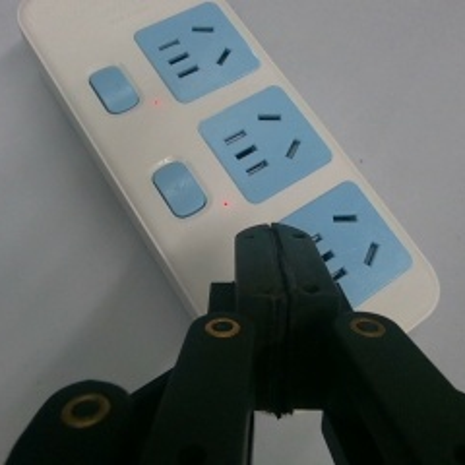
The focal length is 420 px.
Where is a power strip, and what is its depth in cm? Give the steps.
Position in the image: (223, 159)
Endpoints: (137, 225), (302, 99)
Size in pixels = √((302 − 137)² + (225 − 99)²) = 208 px
Physical size ≈ 7.1 cm
Depth = focal length × physical size ÷ size in pixels = 420 × 7.1 ÷ 208 = 14.3 cm
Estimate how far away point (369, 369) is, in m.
0.062
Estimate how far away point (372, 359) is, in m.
0.064
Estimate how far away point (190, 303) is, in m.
0.125
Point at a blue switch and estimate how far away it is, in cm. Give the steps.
Position in the image: (111, 86)
Endpoints: (99, 99), (127, 81)
Size in pixels = √((127 − 99)² + (99 − 81)²) = 33 px
Physical size ≈ 1.1 cm
Depth = focal length × physical size ÷ size in pixels = 420 × 1.1 ÷ 33 = 14.0 cm
